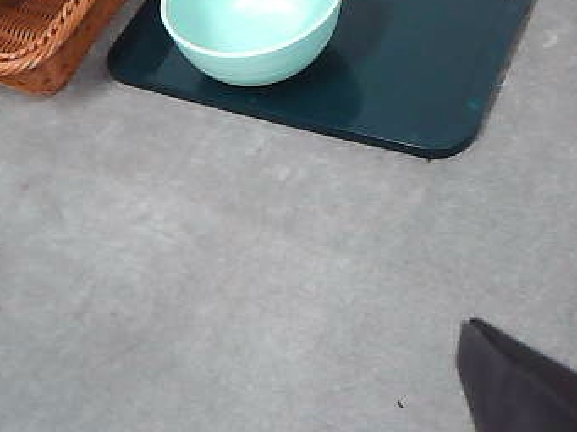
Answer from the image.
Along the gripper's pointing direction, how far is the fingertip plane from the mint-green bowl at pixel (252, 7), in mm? 443
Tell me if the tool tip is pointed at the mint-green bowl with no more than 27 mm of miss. no
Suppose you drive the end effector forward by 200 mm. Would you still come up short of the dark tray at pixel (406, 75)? yes
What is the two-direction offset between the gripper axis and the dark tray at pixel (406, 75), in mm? 147 right, 53 down
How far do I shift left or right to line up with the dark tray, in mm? 147 right
